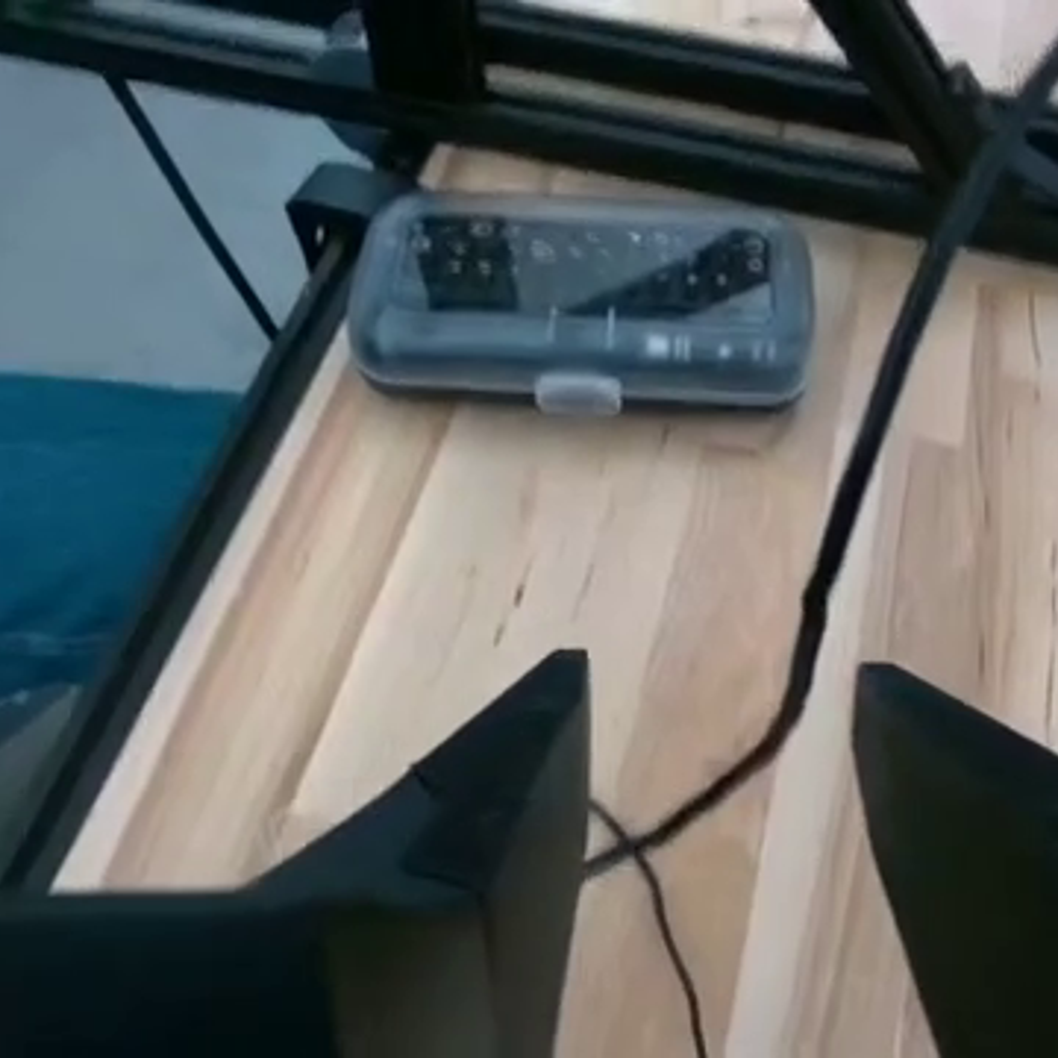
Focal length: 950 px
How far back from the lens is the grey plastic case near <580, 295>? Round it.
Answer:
0.32 metres.
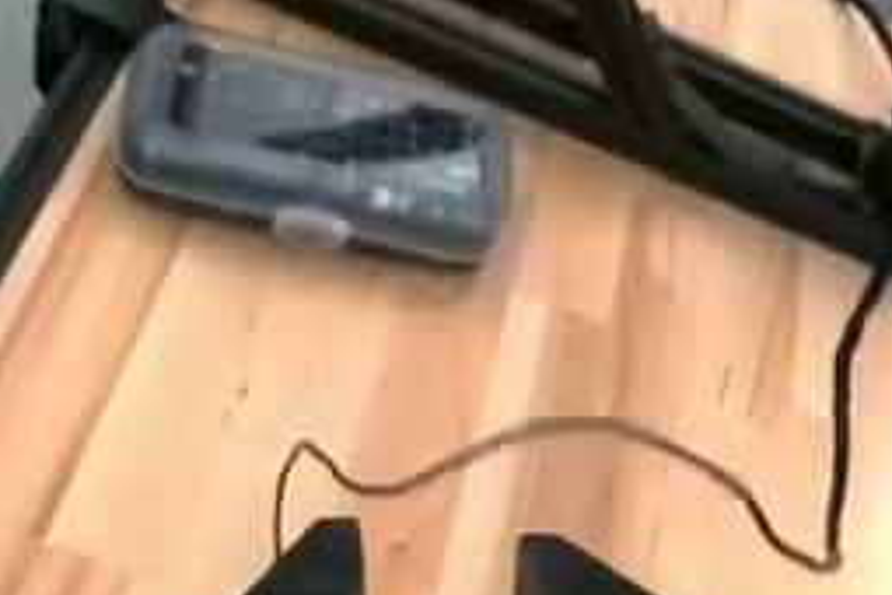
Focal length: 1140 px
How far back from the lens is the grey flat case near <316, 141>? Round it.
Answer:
0.44 metres.
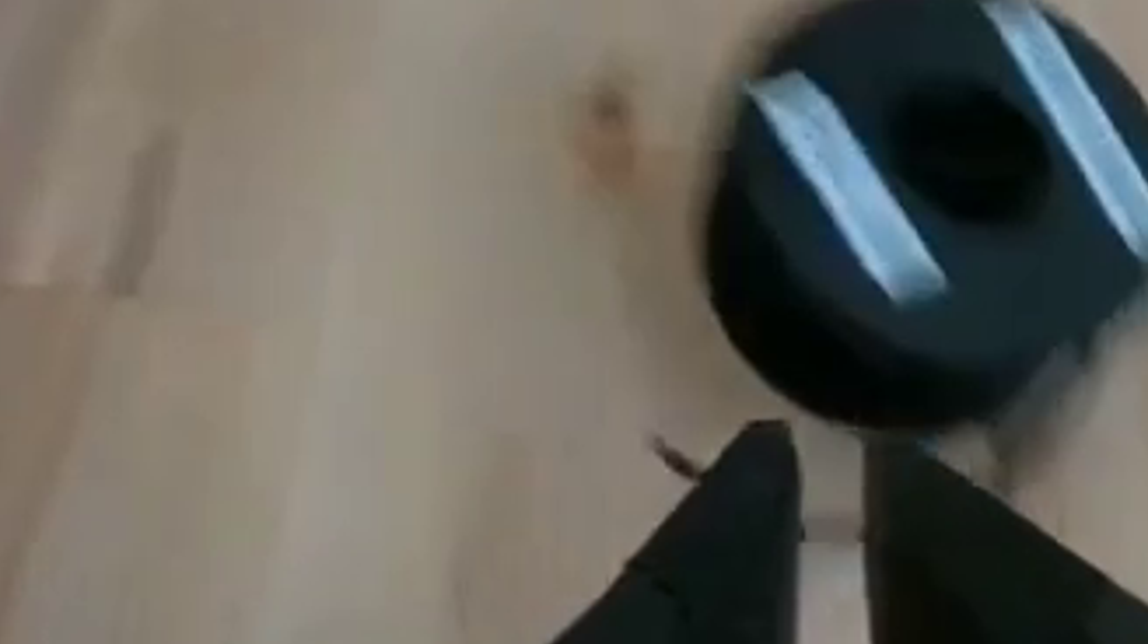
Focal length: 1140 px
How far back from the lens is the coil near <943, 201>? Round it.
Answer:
0.16 metres.
